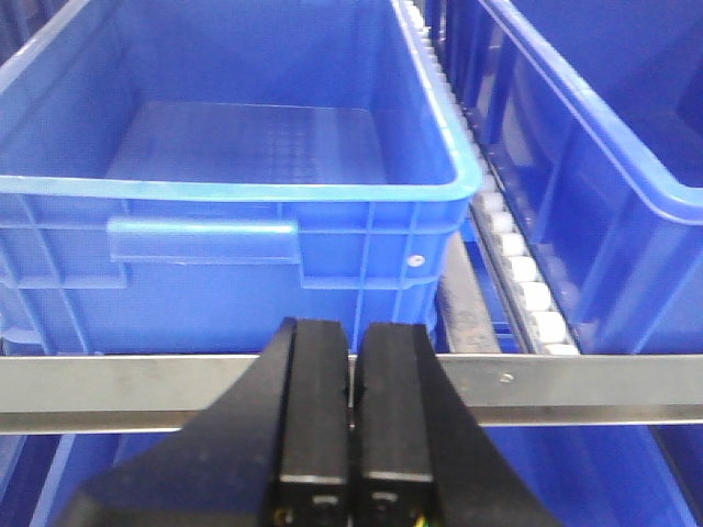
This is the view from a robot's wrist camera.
What distance separates the spot at x=359, y=26 from the camera (cm)? Reply in plain English. -> Roughly 63.6 cm from the viewpoint.
Which is closer to where the photo was taken from, the deep blue plastic crate at x=243, y=210 or the spot at x=670, y=142? Reply in plain English. -> The deep blue plastic crate at x=243, y=210, I think.
Compute the norm of the vector from the spot at x=359, y=26 to the deep blue plastic crate at x=243, y=210. I need it in cm. Reply in plain English. -> roughly 41.5 cm
Could you estimate how far the spot at x=435, y=138 is from the camera (cm)? Reply in plain English. -> Roughly 38.4 cm.
need distance the spot at x=653, y=463 to the spot at x=435, y=138
I need it in cm. Reply in plain English. -> Roughly 64.6 cm.
Give the 3D distance separating the spot at x=368, y=203 and the spot at x=670, y=142. I need it in cm. Reply in plain English. -> Roughly 59.2 cm.
please estimate depth for the spot at x=487, y=447
I need it in cm. Reply in plain English. -> Estimated at 8.5 cm.
